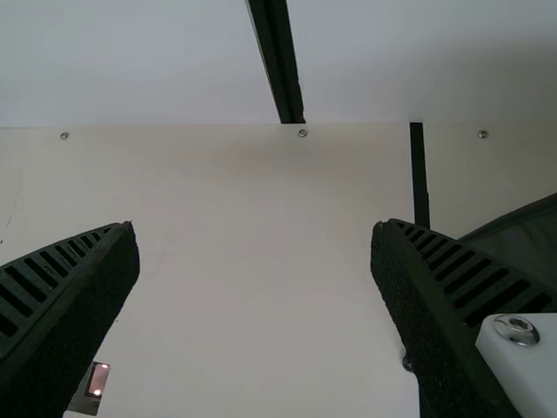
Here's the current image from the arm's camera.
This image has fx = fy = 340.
Q1. Give me the range from the camera to point x=36, y=291.
A1. 0.077m

Q2. Which of point x=88, y=148 or point x=490, y=176 is the shorter distance from the camera?
A2. point x=490, y=176

Q3. From where this photo was taken, how far away is point x=104, y=186?
A3. 0.557m

Q4. What's the range from the camera to point x=527, y=64?
A4. 0.389m

Q5. Please report the distance between the lens and point x=348, y=117.
A5. 0.513m

Q6. Kindly provide the distance between point x=490, y=176 and point x=36, y=291.
A6. 0.513m

Q7. depth of point x=341, y=286
A7. 0.434m

